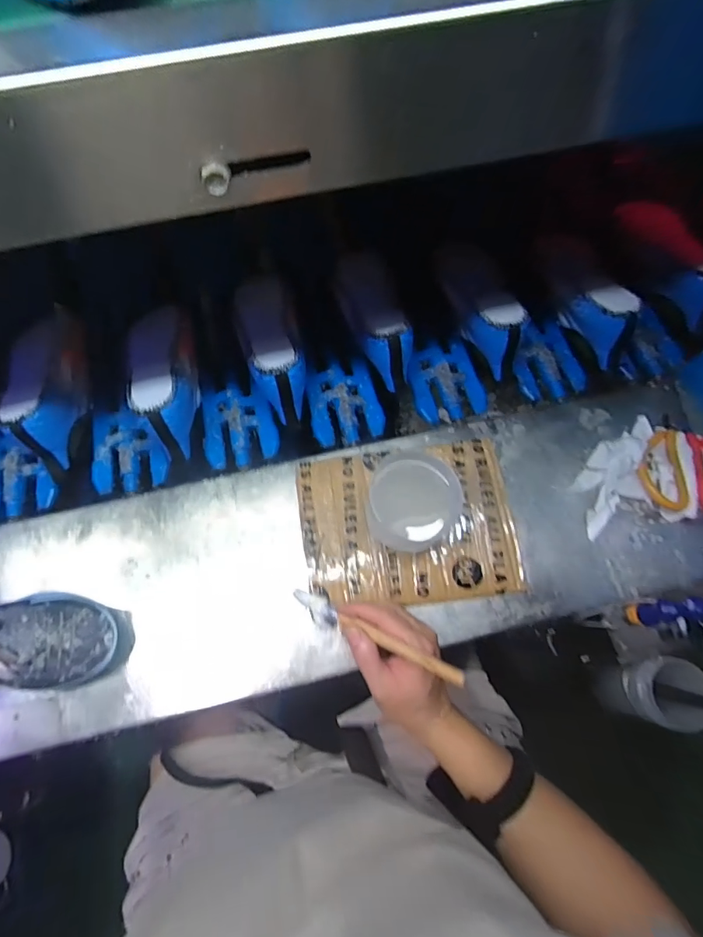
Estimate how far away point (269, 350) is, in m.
0.562
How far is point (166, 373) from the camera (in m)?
0.533
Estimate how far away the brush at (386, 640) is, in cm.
41.8
